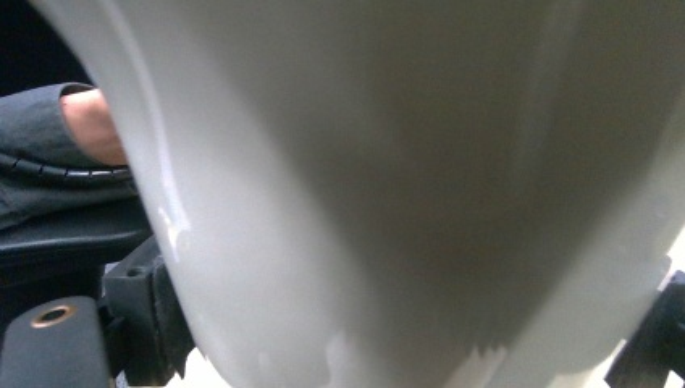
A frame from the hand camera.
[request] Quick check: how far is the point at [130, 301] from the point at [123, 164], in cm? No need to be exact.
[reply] That's roughly 20 centimeters.
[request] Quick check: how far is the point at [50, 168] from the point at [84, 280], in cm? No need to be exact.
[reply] That's roughly 8 centimeters.
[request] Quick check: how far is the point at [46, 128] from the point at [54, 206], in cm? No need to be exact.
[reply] That's roughly 5 centimeters.
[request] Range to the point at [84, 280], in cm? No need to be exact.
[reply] Estimated at 24 centimeters.
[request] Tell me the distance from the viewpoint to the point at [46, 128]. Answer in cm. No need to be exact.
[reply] Looks like 21 centimeters.
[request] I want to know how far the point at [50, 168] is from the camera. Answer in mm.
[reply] That's 217 millimeters.
